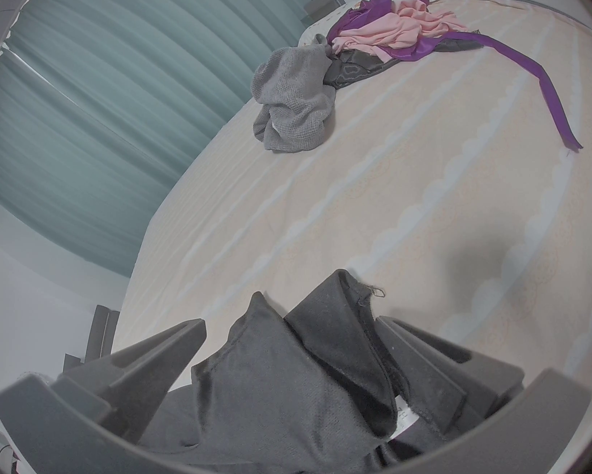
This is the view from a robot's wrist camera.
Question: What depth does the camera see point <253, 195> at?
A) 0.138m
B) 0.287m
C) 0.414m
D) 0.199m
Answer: B)

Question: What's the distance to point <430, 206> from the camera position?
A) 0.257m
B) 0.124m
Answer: B)

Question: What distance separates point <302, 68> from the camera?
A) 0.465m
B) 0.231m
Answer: B)

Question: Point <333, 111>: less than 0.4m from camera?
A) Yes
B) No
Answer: A)

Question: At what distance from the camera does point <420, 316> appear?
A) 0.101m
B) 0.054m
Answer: A)

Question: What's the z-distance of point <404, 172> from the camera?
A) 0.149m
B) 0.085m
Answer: A)

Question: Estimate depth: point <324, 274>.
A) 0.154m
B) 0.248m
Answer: A)

